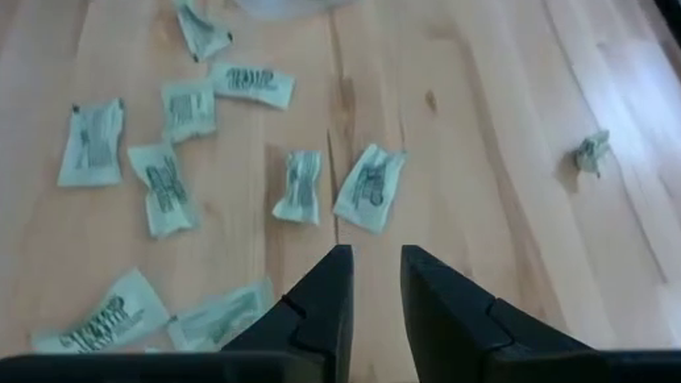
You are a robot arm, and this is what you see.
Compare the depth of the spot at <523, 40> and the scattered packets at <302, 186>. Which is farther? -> The spot at <523, 40>
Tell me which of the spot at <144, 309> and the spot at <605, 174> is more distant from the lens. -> The spot at <605, 174>
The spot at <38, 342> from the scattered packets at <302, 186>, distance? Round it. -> Approx. 16 cm
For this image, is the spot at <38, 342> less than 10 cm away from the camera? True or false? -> False
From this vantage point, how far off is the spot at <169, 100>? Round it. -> Approx. 29 cm
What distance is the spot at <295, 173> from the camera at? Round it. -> Approx. 28 cm
